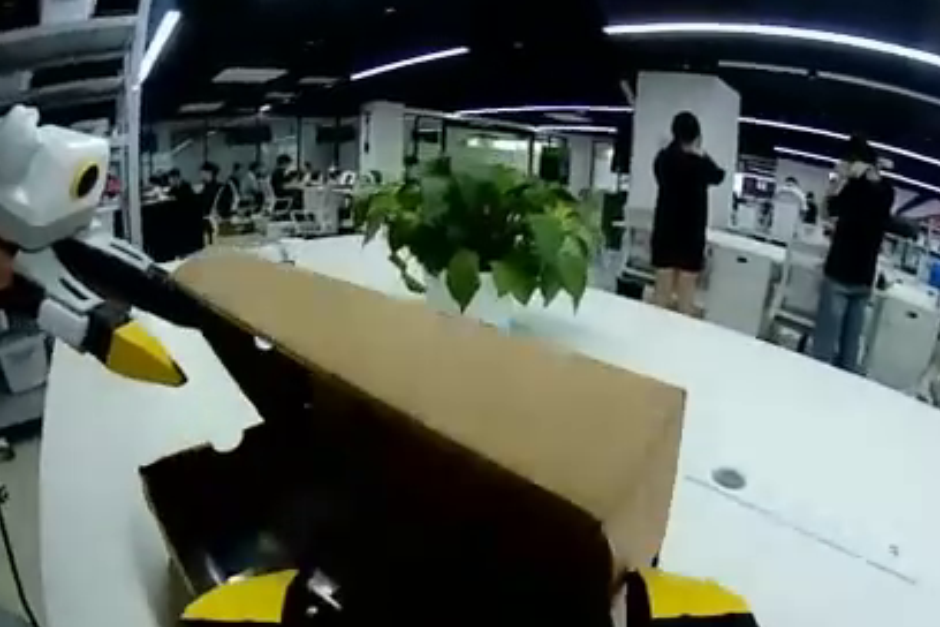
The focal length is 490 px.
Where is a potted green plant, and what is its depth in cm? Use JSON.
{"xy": [494, 233], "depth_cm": 65.2}
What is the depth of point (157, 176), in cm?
500.2
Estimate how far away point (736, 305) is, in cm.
272.1
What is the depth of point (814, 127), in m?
4.172
